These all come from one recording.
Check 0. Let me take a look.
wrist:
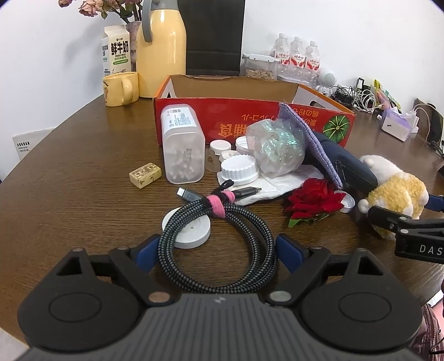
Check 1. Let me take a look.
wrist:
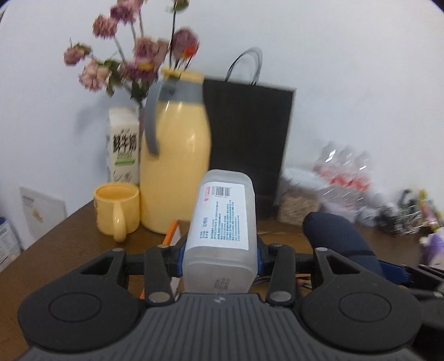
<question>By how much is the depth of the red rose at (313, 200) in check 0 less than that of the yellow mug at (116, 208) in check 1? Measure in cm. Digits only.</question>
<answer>15.0</answer>
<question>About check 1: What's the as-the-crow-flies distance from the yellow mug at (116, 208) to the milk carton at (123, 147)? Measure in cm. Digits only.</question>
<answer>18.0</answer>
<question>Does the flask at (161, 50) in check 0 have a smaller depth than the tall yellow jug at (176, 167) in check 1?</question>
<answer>no</answer>
